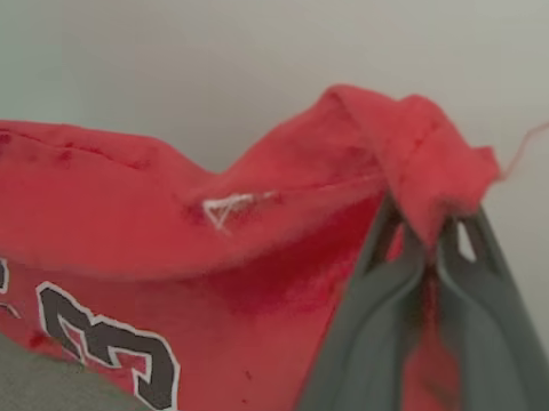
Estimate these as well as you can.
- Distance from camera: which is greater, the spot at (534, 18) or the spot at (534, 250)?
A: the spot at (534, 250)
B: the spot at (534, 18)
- A
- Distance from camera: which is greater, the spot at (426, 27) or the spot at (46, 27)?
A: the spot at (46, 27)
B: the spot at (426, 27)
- A
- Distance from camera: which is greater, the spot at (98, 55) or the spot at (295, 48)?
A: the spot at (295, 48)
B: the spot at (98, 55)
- B
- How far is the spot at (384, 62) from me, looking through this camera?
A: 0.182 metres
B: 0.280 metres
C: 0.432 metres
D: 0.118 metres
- B
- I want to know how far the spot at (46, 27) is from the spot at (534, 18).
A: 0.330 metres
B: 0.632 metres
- A
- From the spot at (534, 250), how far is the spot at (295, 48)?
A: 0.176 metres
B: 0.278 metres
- A
